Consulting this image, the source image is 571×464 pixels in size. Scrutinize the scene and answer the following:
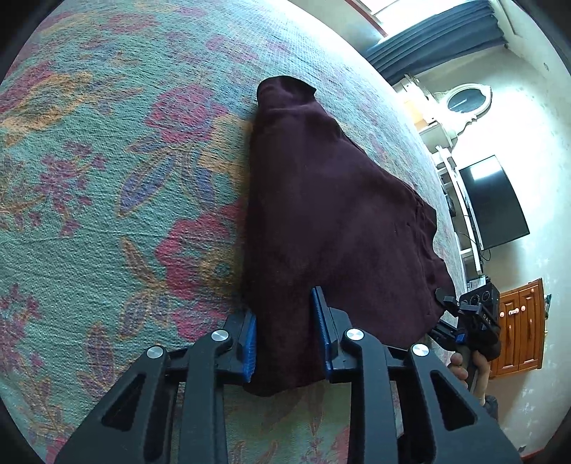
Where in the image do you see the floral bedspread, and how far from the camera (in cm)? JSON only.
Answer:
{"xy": [107, 178], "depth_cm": 7.7}

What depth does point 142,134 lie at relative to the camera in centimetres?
9.4

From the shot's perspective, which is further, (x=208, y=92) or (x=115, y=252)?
(x=208, y=92)

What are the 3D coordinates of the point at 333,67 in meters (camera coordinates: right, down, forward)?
(0.108, -0.390, 0.376)

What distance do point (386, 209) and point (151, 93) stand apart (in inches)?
9.41

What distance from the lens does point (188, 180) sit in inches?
4.21

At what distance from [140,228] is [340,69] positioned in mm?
561

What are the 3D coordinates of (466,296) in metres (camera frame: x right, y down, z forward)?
(0.281, 0.091, 0.244)

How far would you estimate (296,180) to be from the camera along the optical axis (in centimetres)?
13.2

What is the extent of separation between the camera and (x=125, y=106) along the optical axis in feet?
0.290

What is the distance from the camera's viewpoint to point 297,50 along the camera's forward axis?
28.3cm

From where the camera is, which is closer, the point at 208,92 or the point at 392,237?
the point at 208,92

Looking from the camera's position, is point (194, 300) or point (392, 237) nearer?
point (194, 300)

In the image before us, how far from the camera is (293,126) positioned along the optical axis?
14.7 cm

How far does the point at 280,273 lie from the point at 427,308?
0.224m

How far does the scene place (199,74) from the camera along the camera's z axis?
0.133m

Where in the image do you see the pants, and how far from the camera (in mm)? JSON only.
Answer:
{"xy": [332, 221], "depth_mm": 148}

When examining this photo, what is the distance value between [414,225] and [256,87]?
0.250 meters

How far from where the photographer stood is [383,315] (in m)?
0.162
